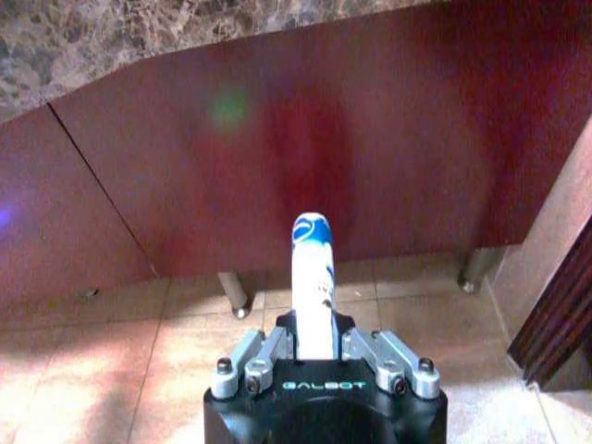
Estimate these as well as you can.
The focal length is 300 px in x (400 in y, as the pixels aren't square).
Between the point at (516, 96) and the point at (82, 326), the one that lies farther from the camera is the point at (82, 326).
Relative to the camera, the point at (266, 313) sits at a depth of 0.851 meters.
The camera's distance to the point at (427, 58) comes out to 0.403 meters.
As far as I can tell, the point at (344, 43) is 0.392 meters from the camera.
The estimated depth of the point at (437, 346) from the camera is 0.734 meters.
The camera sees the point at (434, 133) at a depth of 0.471 meters.
